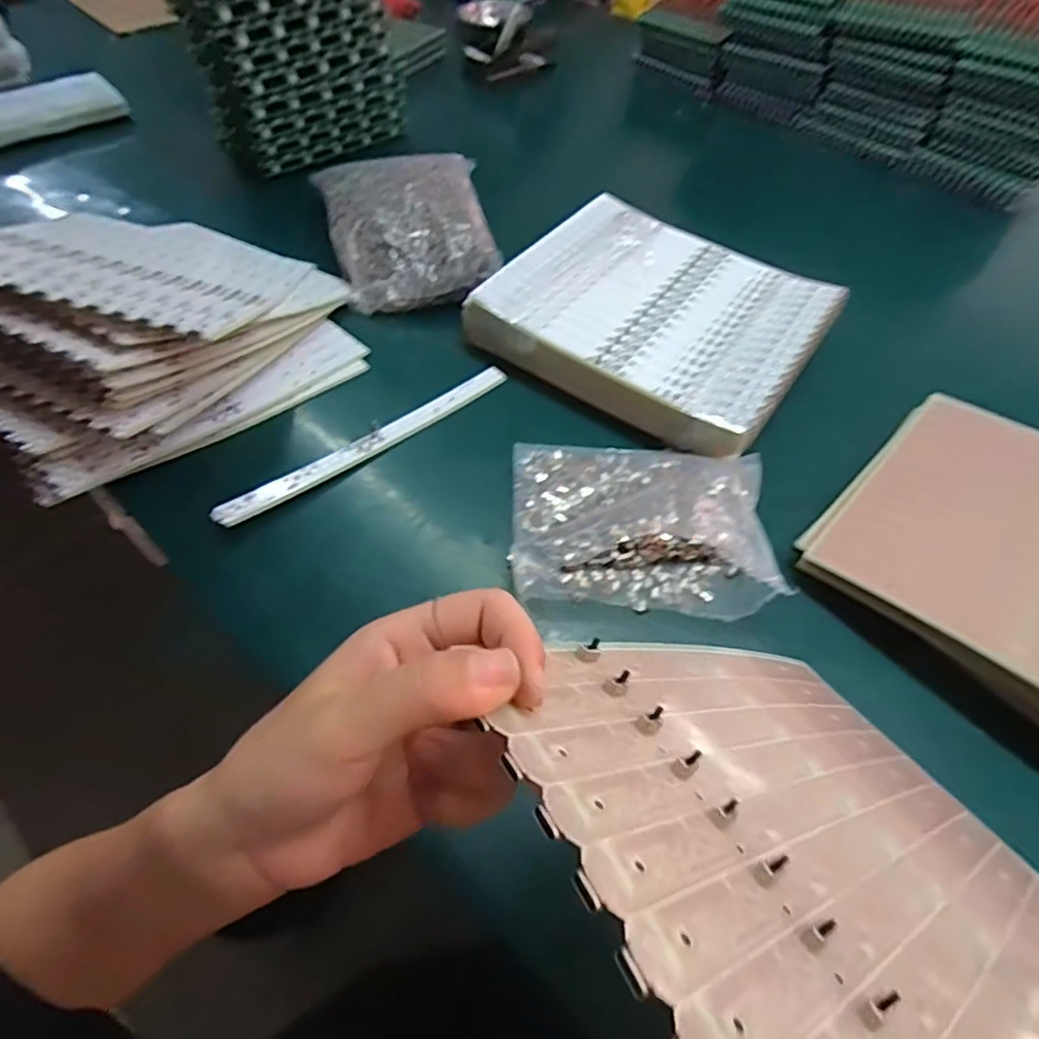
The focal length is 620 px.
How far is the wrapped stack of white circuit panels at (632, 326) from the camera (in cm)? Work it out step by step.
Edges: (506, 263), (781, 402)
Real size ~ 30.3 cm
Size in pixels = sqrt((781 - 506)**2 + (402 - 263)**2) = 308 px
Depth = focal length * real size / size in pixels = 620 * 30.3 / 308 = 61.0 cm
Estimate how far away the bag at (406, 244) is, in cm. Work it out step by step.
Edges: (388, 156), (432, 306)
Real size ~ 17.1 cm
Size in pixels = sqrt((432 - 388)**2 + (306 - 156)**2) = 156 px
Depth = focal length * real size / size in pixels = 620 * 17.1 / 156 = 68.0 cm
